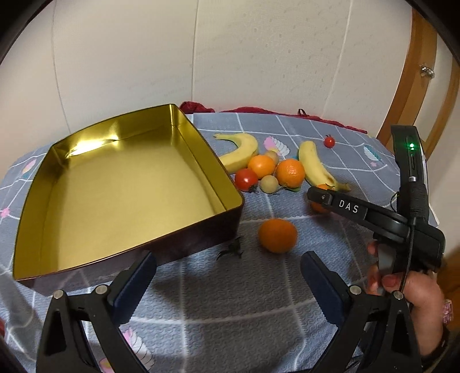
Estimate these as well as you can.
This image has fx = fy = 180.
- Tell me how wide the small yellow-green round fruit at (269, 183) is. Answer in a sentence.
- The real width of the small yellow-green round fruit at (269, 183) is roughly 24mm.
- What is the direct line distance between the banana at (233, 161) and the small yellow-green round fruit at (269, 183)? Answer in a sentence.
- A string stretched from the banana at (233, 161) to the small yellow-green round fruit at (269, 183) would measure 57mm.
- Estimate the camera's range to the gold box at (138, 179). Answer in a sentence.
- Measured from the camera, the gold box at (138, 179) is 230mm away.
